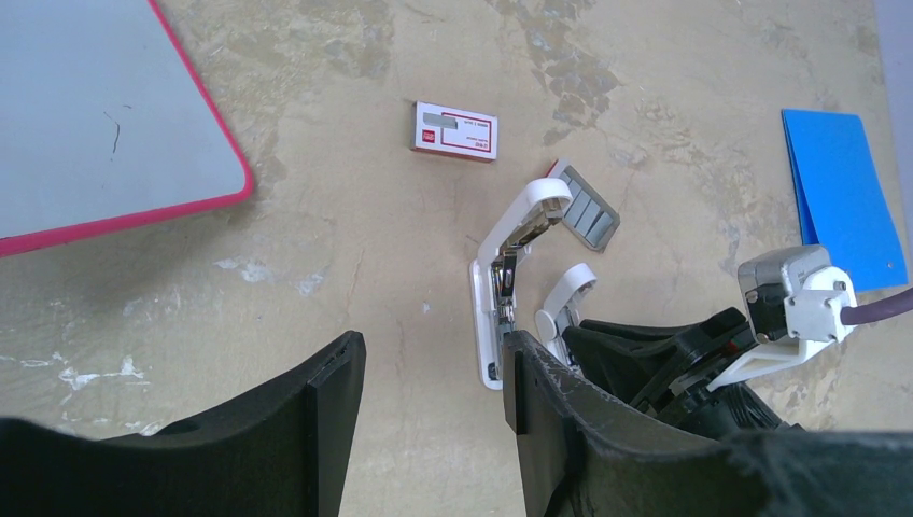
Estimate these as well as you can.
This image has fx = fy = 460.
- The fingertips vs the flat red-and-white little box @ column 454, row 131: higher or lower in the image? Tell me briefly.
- In the image, the fingertips appear lower than the flat red-and-white little box @ column 454, row 131.
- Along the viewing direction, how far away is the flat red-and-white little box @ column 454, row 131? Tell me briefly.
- About 36.3 cm from the camera.
